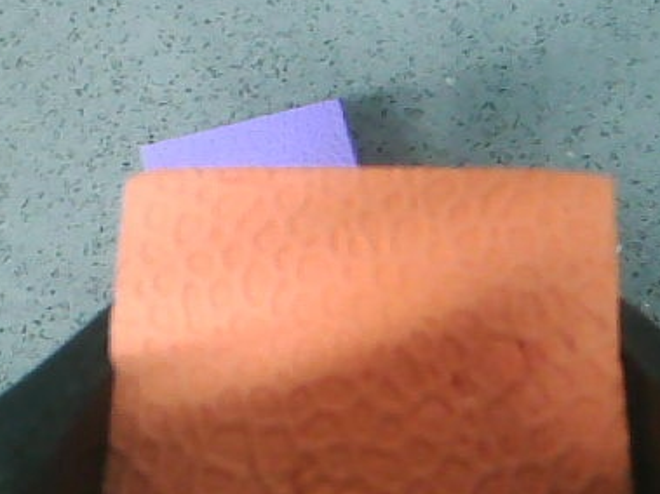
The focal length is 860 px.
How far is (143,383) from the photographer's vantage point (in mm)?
95

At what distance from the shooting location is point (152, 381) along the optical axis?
0.095m

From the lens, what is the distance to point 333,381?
93 mm

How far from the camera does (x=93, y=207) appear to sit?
30.7 cm

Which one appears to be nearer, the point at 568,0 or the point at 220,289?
the point at 220,289

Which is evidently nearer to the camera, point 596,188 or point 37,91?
point 596,188

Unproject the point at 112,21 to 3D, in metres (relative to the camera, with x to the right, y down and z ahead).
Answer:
(-0.081, -0.084, 0.319)

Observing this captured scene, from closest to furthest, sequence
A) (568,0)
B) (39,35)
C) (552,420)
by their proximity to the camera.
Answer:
1. (552,420)
2. (568,0)
3. (39,35)

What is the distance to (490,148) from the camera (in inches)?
11.48

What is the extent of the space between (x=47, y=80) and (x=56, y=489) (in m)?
0.261

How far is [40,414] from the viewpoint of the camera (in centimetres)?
8.6

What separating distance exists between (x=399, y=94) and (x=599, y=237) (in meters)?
0.208

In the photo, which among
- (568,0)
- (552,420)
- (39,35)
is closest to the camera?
(552,420)

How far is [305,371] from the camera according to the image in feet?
0.307

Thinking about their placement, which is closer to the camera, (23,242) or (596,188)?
(596,188)

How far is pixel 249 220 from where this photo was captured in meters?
0.099

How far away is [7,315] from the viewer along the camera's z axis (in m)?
0.304

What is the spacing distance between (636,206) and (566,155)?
0.028 metres

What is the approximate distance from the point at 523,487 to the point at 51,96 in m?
0.269

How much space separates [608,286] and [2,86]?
0.277 meters

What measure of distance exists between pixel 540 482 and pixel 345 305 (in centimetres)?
2.7

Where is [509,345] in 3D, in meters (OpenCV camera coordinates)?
(0.019, 0.011, 0.094)

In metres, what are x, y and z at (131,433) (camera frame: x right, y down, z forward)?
(-0.021, 0.020, 0.094)
